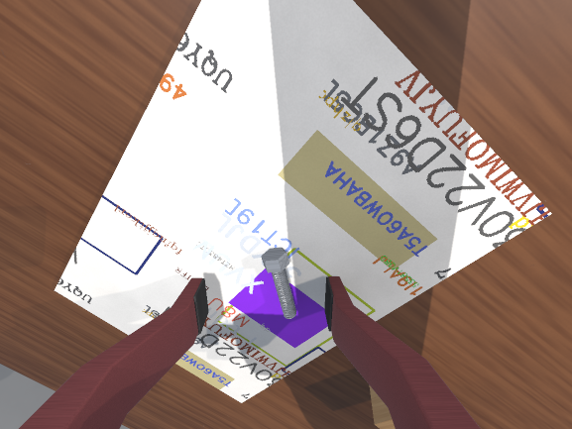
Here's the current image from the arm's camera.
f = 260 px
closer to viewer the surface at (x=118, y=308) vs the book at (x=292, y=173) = The book at (x=292, y=173).
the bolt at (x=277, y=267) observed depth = 13.5 centimeters.
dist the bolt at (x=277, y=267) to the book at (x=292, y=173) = 4.8 centimeters.
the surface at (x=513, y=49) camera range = 10.1 centimeters.
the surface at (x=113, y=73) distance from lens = 12.8 centimeters.
